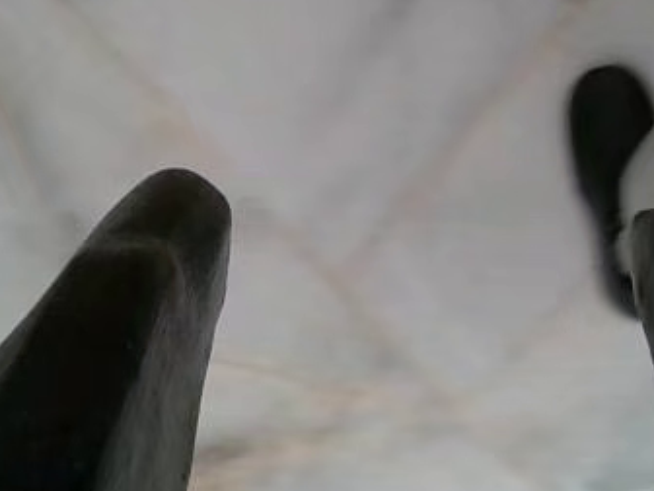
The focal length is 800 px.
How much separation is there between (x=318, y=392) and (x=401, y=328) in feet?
0.303

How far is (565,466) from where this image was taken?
66.3 cm

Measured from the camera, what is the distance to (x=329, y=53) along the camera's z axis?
61.9 centimetres

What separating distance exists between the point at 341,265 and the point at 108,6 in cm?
28.6

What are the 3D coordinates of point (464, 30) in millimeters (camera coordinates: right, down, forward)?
(106, -167, 598)

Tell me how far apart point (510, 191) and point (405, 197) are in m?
0.083

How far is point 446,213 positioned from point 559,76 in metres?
0.138

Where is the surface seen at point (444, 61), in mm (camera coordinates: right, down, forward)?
(91, -144, 605)

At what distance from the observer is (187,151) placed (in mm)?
658

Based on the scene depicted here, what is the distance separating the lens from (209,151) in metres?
0.654

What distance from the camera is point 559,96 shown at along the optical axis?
59.5 cm

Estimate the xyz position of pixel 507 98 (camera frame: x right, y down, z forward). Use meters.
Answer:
(0.139, -0.115, 0.602)

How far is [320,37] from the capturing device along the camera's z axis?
0.618 m

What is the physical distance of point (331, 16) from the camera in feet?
2.011

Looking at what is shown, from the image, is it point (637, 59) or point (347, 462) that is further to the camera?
point (347, 462)

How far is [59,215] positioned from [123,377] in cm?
66.3

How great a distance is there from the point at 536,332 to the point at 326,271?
0.178 metres

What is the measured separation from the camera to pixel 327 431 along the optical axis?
68.9 centimetres

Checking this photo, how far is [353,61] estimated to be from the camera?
617 mm

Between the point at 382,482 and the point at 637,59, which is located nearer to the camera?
the point at 637,59
